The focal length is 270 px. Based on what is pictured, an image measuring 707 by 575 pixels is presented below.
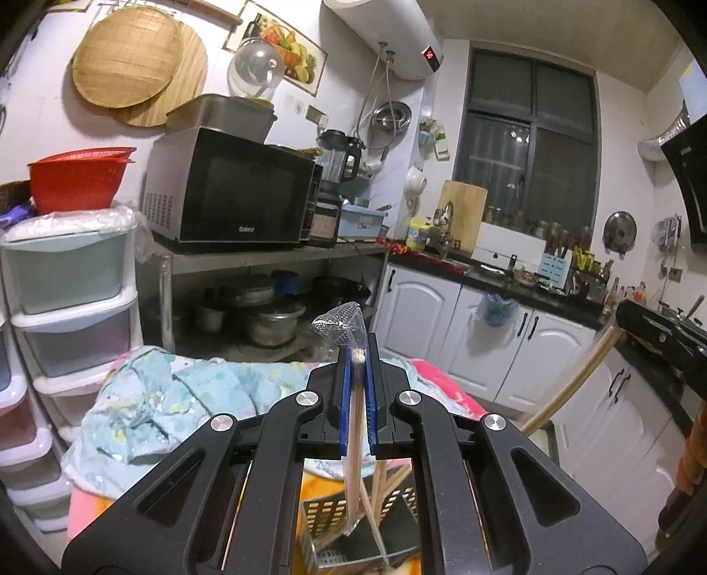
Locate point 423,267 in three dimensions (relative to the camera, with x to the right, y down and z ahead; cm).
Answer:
(37.4, -7.4, 140.6)

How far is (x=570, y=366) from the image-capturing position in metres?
1.052

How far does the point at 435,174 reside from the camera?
1826 mm

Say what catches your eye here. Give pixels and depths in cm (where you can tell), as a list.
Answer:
- pale blue cloth [177, 398]: 34.9 cm
- perforated utensil holder [322, 513]: 20.2 cm
- microwave [229, 194]: 57.0 cm
- long wooden stick [577, 379]

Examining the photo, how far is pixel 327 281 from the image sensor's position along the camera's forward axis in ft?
4.866

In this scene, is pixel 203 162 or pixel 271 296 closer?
pixel 203 162

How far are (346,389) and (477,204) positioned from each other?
6.282 ft

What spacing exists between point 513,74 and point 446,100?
73.2cm

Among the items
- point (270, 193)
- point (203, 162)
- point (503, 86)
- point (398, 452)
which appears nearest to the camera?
point (398, 452)

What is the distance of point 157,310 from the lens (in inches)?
28.36

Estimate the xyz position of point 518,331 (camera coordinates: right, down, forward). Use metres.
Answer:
(0.842, 0.251, 1.193)

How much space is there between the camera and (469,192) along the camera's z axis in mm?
1706

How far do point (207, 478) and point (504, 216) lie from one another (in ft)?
6.658

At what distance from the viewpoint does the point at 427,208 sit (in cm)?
189.7

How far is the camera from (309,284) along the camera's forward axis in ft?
4.985

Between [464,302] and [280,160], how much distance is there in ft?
3.616

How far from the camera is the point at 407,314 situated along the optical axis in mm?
1488

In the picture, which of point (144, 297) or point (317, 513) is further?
point (144, 297)
